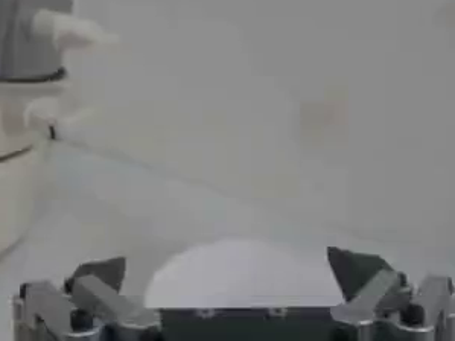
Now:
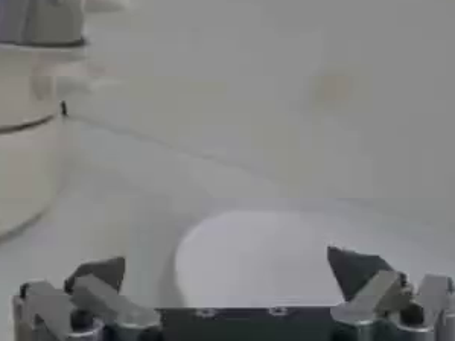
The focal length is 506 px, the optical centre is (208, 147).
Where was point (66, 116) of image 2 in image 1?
[52, 139]
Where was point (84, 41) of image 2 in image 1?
[62, 75]
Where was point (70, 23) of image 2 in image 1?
[47, 58]
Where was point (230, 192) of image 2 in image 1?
[213, 222]
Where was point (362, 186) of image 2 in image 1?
[348, 217]
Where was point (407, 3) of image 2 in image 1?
[394, 38]
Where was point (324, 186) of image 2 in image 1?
[310, 216]
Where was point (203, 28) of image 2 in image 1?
[192, 56]
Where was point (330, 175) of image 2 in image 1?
[316, 206]
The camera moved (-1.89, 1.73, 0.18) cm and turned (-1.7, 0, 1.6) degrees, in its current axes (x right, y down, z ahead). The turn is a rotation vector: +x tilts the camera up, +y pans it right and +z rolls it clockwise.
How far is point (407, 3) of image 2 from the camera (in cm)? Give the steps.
In image 1: (394, 38)
Lens distortion: small
Corrected for the turn = (394, 38) rotated by (1.7, 0, -1.6) degrees = (392, 17)
Disparity in x = 392 − 407 = -15 px
Pixels from centre = 392 − 208 = 184 px
Depth = (focal length × move right − pixels from centre × move ahead) / disparity = (506 × (-1.89) − 184 × 0.18) / (-15) = (-956.34 − 33.12) / (-15) = -989.46 / (-15) = 66.0 cm
